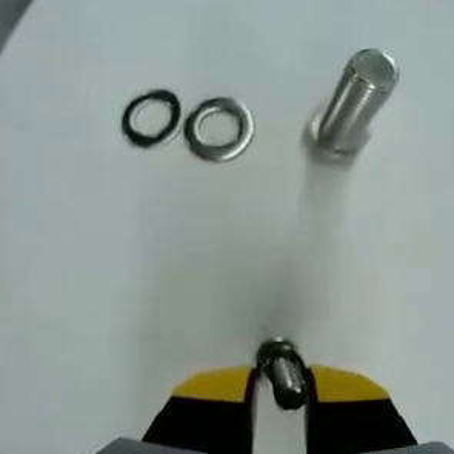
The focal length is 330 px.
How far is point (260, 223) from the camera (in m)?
0.153
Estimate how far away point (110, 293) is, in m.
0.145
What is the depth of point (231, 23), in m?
0.173
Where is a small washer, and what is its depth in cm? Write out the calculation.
Position in the image: (216, 153)
Opposite edges: (185, 129), (253, 129)
Size in pixels = 253 − 185 = 68 px
Actual size ≈ 3.5 cm
Depth = focal length × actual size / size in pixels = 330 × 3.5 / 68 = 17.0 cm
